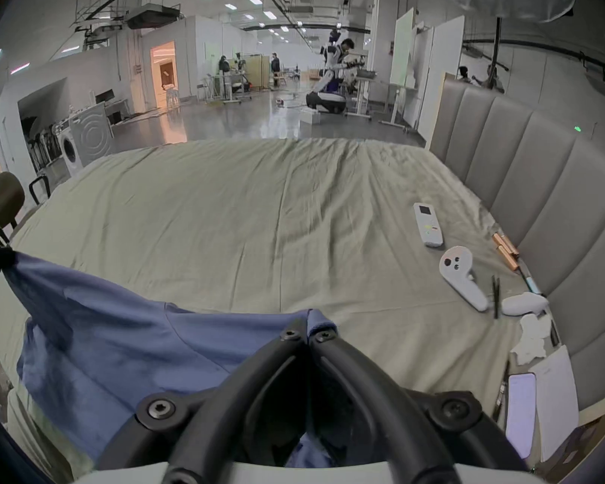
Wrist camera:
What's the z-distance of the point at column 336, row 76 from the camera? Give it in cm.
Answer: 293.1 cm
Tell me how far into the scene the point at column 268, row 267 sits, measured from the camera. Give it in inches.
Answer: 14.1 in
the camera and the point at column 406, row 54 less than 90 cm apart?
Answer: nope
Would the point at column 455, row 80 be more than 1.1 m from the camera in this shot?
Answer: nope
